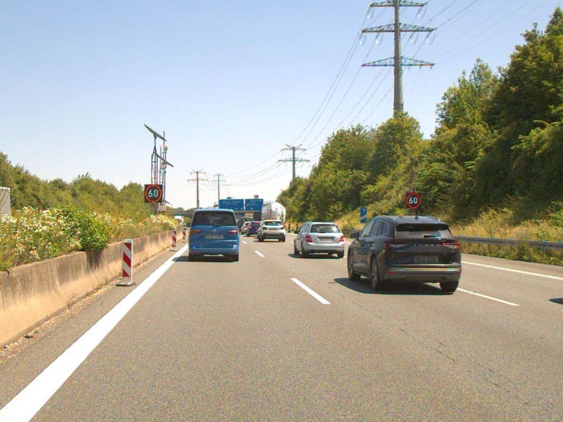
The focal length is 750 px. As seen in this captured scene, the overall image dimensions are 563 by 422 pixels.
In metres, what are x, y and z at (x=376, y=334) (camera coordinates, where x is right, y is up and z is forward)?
(1.27, -1.58, 10.14)

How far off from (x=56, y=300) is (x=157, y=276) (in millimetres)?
8379

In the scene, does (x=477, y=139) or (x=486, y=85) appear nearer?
(x=477, y=139)

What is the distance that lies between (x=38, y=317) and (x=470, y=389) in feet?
20.0

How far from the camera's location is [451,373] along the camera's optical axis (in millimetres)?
7639

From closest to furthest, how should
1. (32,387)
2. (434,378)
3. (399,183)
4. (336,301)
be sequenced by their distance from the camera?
(32,387) → (434,378) → (336,301) → (399,183)

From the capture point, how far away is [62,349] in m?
8.53

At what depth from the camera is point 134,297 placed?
47.0 ft

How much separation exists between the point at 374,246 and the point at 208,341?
857 cm

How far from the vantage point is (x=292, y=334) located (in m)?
9.94

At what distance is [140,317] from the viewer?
37.4ft

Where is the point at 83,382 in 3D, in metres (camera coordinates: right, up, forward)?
(-1.87, -1.55, 6.92)

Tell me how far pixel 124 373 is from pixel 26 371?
99cm

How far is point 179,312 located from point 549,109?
4020 centimetres

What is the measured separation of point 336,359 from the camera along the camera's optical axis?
836 cm

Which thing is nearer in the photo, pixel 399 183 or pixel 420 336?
pixel 420 336

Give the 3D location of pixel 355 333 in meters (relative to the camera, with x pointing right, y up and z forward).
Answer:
(0.99, -1.58, 10.17)

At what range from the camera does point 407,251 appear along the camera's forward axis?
15.7 m

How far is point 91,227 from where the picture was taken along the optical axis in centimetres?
1561

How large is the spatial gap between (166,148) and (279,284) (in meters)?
35.4

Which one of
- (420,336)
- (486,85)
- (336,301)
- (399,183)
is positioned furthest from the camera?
(399,183)

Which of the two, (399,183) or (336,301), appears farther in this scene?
(399,183)

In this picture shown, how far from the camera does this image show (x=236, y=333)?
10.1 metres
